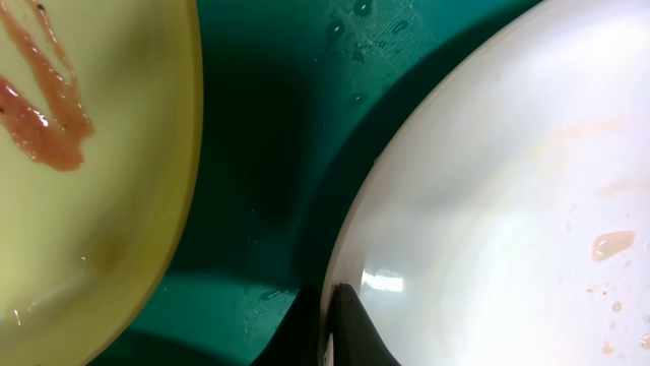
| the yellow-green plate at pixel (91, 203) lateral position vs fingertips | 5.8 cm left |
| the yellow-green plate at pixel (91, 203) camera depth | 8.1 cm |
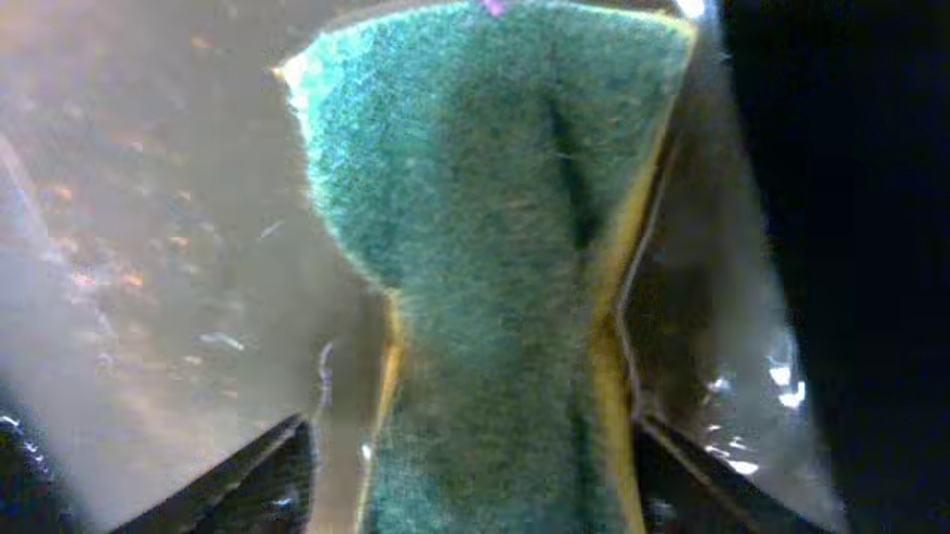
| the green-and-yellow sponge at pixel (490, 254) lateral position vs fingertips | 0.3 cm right |
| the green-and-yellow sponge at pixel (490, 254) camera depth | 7.6 cm |
